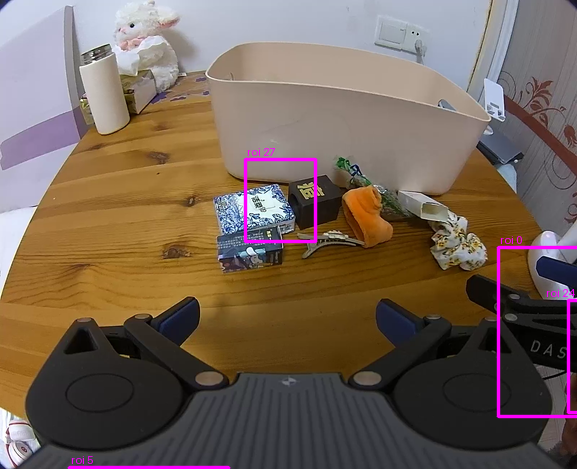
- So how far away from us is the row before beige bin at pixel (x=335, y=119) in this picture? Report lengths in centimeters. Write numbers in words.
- Twenty-one centimetres
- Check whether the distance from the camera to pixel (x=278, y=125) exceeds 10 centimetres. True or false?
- True
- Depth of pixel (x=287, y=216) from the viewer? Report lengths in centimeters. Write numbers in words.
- Twenty-three centimetres
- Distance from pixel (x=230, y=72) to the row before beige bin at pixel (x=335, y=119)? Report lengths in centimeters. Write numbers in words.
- Eighteen centimetres
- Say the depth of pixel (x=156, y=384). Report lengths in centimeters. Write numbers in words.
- Five centimetres
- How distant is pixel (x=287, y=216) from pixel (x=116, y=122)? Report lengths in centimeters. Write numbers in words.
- Thirty-six centimetres
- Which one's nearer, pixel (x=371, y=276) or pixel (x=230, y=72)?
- Pixel (x=371, y=276)
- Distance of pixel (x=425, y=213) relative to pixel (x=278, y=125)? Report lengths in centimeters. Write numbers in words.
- Sixteen centimetres
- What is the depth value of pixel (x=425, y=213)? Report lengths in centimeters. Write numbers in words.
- Twenty-three centimetres
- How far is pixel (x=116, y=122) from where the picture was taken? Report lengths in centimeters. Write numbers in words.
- Thirty-six centimetres
